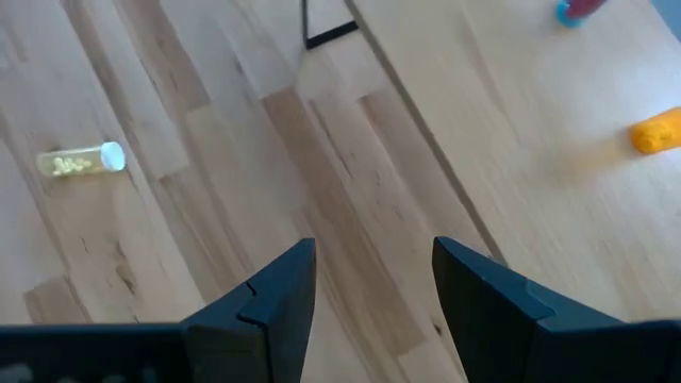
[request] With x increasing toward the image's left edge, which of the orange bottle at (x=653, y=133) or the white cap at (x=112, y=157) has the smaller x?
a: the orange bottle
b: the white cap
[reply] a: the orange bottle
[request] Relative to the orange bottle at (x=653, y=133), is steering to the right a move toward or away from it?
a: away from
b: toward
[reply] b: toward
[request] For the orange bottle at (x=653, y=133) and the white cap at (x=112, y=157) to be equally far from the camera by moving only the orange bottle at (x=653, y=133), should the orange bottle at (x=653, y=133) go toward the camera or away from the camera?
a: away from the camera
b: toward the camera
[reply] a: away from the camera
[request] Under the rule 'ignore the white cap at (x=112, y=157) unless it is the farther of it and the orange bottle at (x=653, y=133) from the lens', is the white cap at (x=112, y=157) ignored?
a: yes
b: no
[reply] b: no
